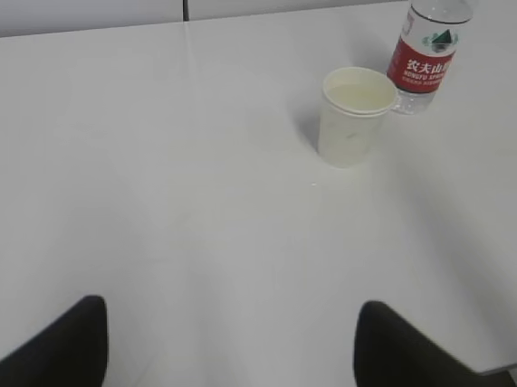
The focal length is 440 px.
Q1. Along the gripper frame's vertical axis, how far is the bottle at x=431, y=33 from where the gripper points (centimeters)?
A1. The gripper's vertical error to the bottle at x=431, y=33, expressed in its own frame, is 6.9 cm up.

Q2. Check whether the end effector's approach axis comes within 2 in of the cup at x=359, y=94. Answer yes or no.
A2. No

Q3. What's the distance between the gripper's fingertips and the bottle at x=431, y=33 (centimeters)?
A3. The bottle at x=431, y=33 is located 44.9 cm from the end effector's fingertips.

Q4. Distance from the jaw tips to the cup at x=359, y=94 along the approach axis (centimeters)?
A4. The forward distance from the fingertips along the gripper's axis to the cup at x=359, y=94 is 34.8 cm.

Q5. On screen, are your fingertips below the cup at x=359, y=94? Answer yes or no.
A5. Yes.

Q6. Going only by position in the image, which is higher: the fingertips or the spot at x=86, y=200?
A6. The spot at x=86, y=200 is higher in the image.

